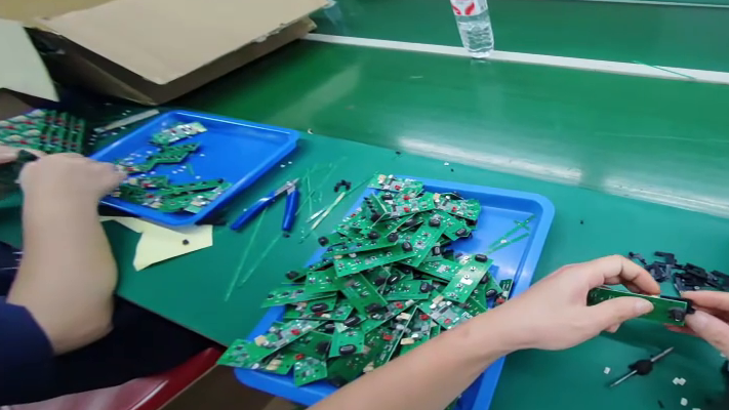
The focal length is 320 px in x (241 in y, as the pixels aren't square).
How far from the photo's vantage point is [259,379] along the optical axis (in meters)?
0.395

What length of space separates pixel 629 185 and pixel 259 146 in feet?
2.101

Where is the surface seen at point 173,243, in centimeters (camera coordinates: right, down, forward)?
(-24.7, 7.4, 64.3)

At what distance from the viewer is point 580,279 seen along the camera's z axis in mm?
203

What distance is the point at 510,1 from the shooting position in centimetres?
103.1

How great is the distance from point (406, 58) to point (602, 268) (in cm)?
87.0

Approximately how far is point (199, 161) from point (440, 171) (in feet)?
1.479

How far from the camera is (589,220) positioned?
0.347 metres

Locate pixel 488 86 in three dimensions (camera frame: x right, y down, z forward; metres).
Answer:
(0.236, -0.329, 0.636)

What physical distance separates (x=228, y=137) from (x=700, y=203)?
82.7 centimetres

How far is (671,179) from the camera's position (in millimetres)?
327

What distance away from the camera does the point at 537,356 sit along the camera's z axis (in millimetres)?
282

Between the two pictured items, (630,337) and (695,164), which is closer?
(630,337)

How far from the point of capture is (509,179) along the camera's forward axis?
17.55 inches

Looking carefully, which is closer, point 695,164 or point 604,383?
point 604,383

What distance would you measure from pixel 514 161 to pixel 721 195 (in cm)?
30.7

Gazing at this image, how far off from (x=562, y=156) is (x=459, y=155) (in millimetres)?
167

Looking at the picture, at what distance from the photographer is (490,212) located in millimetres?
415

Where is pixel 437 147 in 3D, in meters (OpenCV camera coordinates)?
(0.113, -0.128, 0.551)

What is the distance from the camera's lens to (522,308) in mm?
211
